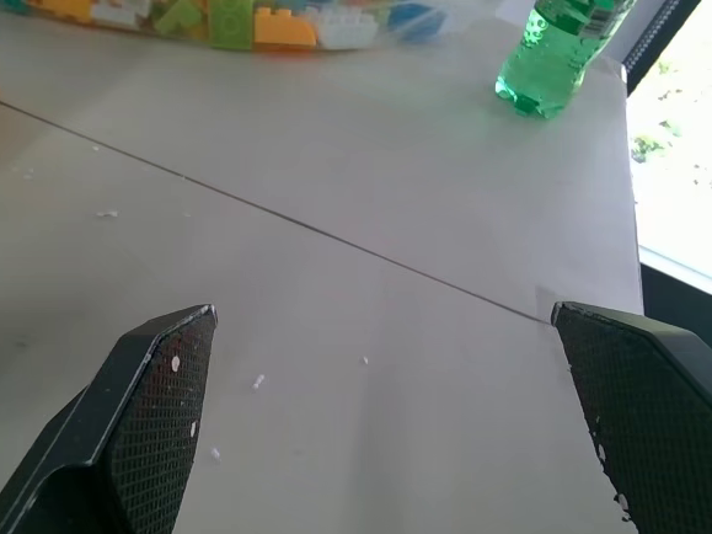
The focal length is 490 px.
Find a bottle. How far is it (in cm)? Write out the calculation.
Location: (566, 33)
Endpoints: (526, 23), (587, 63)
Span in the image = √((587 - 526)² + (63 - 23)²) = 73 px
True span ≈ 5.9 cm
Depth = focal length × true span / span in the image = 490 × 5.9 / 73 = 39.6 cm
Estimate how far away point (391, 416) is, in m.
0.22
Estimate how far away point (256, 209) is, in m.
0.29
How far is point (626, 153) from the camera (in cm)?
45.1
